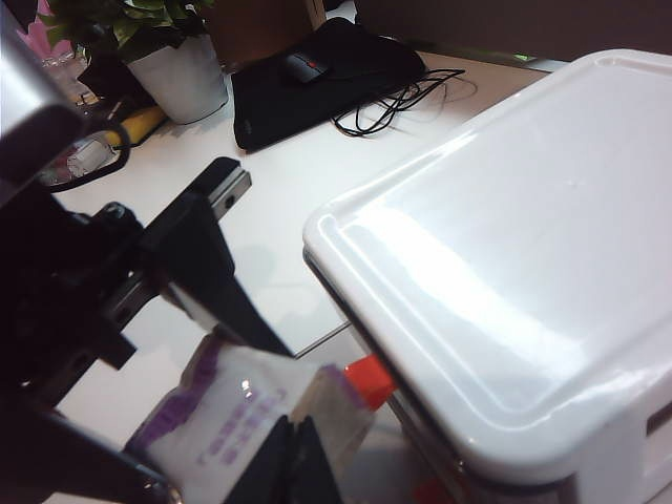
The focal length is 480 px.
dist the point at [655, 88] to the potted plant at [177, 75]?
=> Approximately 75.8 cm.
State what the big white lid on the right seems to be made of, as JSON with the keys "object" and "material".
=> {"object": "white lid", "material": "plastic"}
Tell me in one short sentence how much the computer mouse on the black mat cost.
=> I can't tell the mouse's price from this photo.
Estimate the camera's range to the potted plant at [177, 75].
=> Roughly 79.3 cm from the viewpoint.
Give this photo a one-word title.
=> Gripper
